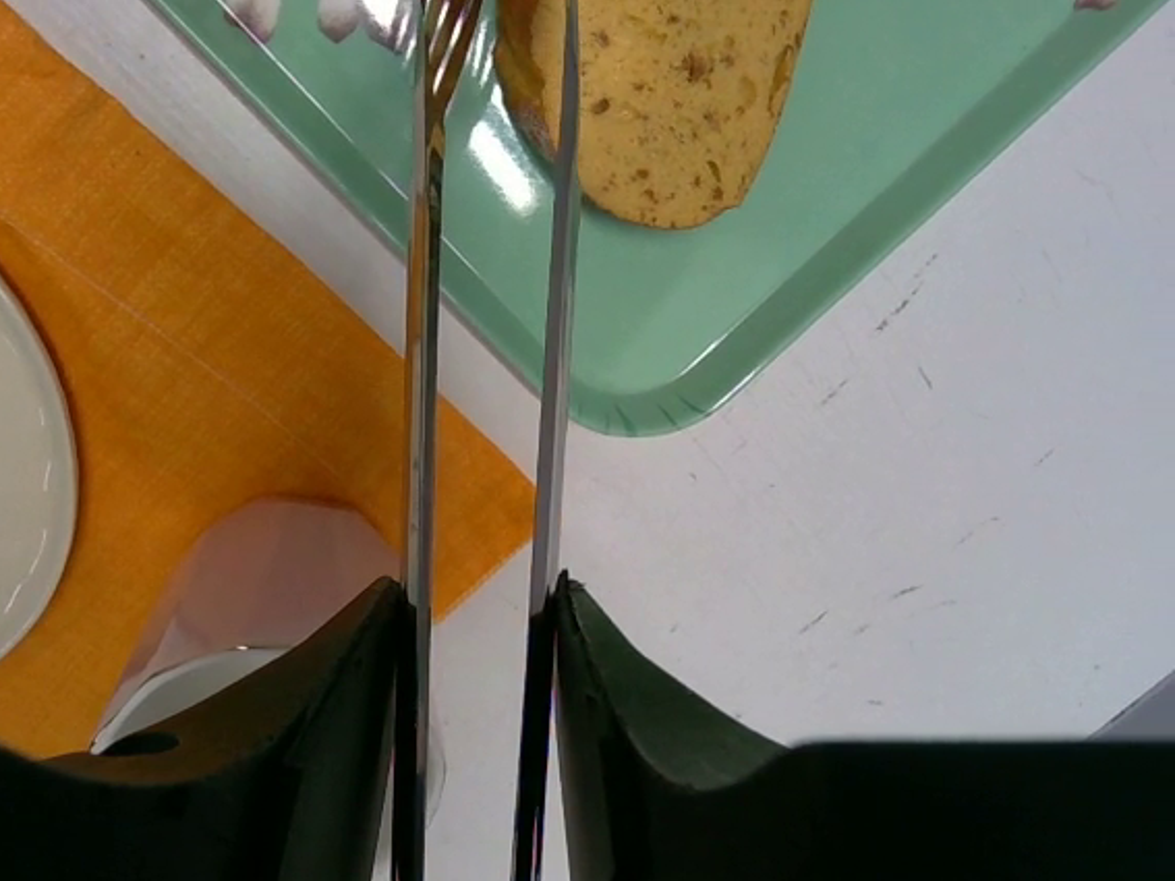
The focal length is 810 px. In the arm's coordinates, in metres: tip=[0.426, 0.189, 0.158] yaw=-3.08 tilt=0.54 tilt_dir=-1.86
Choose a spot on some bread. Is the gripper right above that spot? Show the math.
Bread: at (678, 98)
Where the gripper would land: (418, 411)
Gap right in the picture ~ 0.074 m
Gap up in the picture ~ 0.092 m
Picture right, in the arm's axes = (cos(yaw), sin(yaw)) = (cos(-3.08), sin(-3.08)) = (-0.998, -0.062)
Picture up, in the arm's axes = (-sin(yaw), cos(yaw)) = (0.062, -0.998)
Move = gap right * picture right + gap up * picture up = 0.074 * (-0.998, -0.062) + 0.092 * (0.062, -0.998) = (-0.068, -0.096) m
Goal = tip + move = (0.426, 0.189) + (-0.068, -0.096) = (0.358, 0.093) m
Length of the move = sqrt((-0.068)**2 + (-0.096)**2) = 0.118 m
Lined up (within 0.02 m)? 0.118 >= 0.02, so no
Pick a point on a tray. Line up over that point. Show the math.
Tray: at (825, 266)
Where the gripper would land: (418, 411)
Gap right in the picture ~ 0.142 m
Gap up in the picture ~ 0.042 m
Picture right, in the arm's axes = (cos(yaw), sin(yaw)) = (cos(-3.08), sin(-3.08)) = (-0.998, -0.062)
Picture up, in the arm's axes = (-sin(yaw), cos(yaw)) = (0.062, -0.998)
Move = gap right * picture right + gap up * picture up = 0.142 * (-0.998, -0.062) + 0.042 * (0.062, -0.998) = (-0.139, -0.051) m
Goal = tip + move = (0.426, 0.189) + (-0.139, -0.051) = (0.287, 0.138) m
Length of the move = sqrt((-0.139)**2 + (-0.051)**2) = 0.148 m
Already lined up (within 0.02 m)? 0.148 >= 0.02, so no
